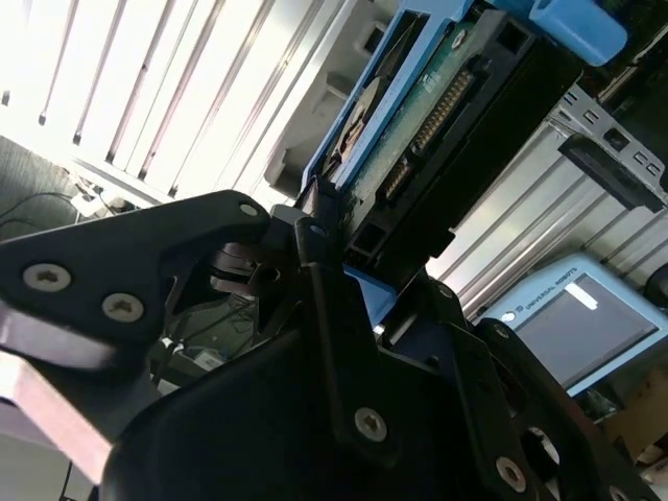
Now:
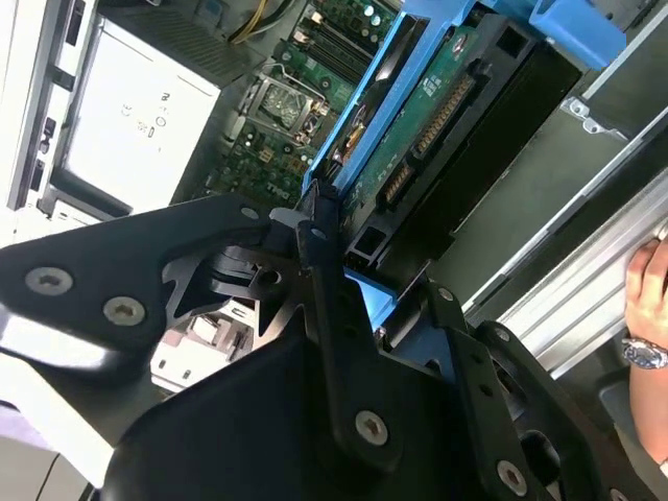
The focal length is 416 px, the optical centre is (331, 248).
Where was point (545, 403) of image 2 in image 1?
on the gripper
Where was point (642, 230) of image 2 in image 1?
out of view
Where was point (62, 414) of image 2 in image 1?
on the gripper
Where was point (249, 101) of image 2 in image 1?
out of view
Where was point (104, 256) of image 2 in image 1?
on the gripper
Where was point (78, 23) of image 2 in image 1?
out of view
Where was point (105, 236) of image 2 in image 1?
on the gripper
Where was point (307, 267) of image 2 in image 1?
on the gripper
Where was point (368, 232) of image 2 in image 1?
moved
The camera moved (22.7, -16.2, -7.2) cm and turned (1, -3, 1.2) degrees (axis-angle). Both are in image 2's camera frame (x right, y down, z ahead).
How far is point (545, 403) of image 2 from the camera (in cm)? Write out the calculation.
Same point in image 1: it moves with the camera, so can't triangulate
Estimated depth ≈ 9.9 cm
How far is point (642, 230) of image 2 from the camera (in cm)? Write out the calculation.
Same point in image 1: out of view, so can't triangulate
Estimated depth ≈ 46.6 cm
